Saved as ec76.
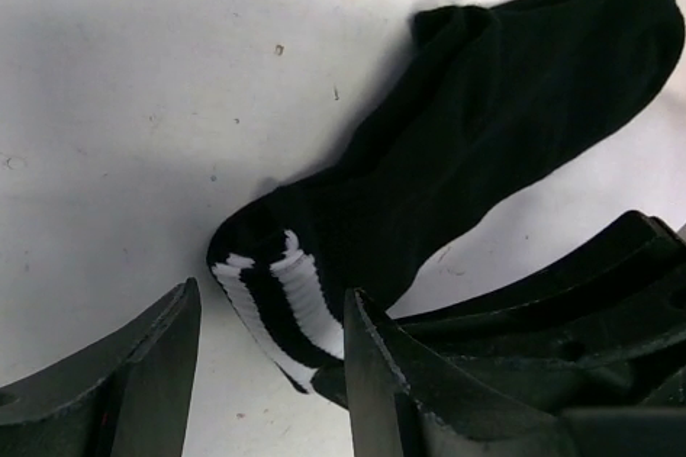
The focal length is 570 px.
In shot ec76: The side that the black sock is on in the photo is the right.
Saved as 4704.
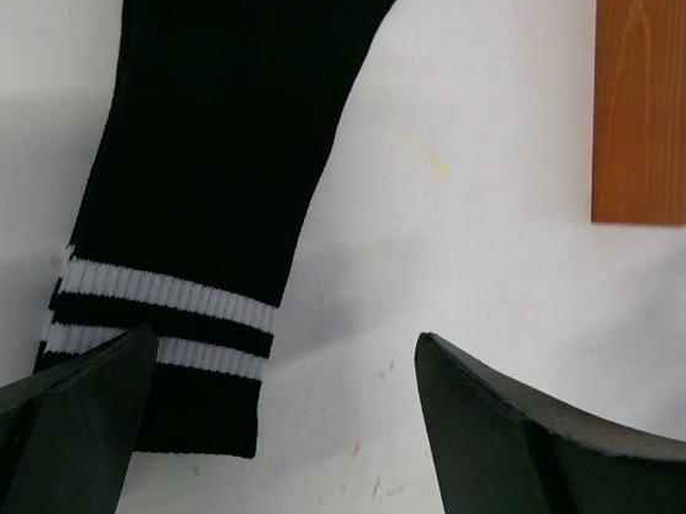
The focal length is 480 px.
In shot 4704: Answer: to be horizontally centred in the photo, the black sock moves right.
